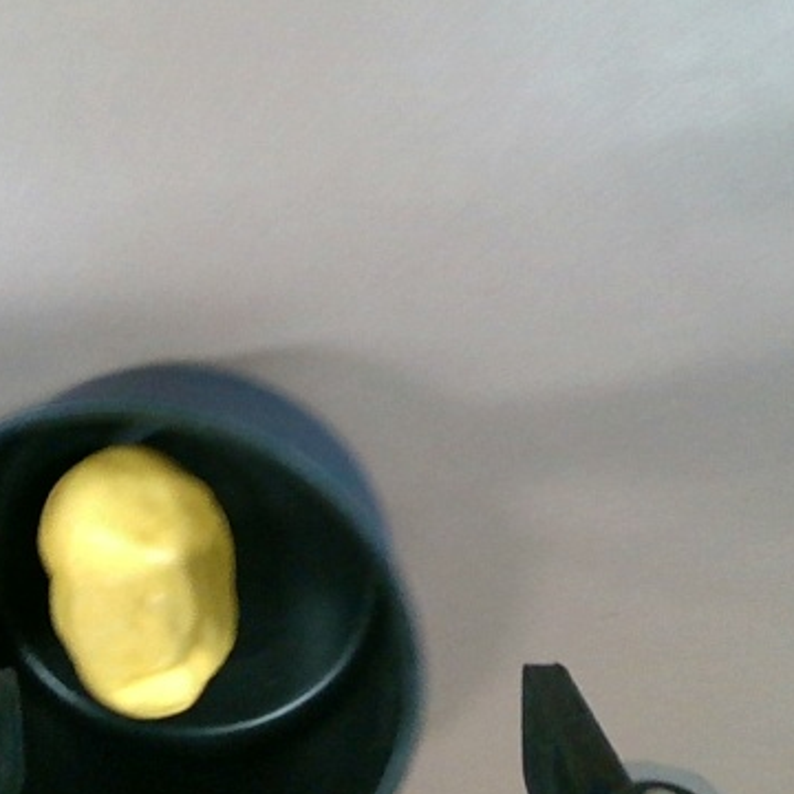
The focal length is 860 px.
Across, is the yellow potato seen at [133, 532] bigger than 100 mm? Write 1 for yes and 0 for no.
0

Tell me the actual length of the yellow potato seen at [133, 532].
92 mm

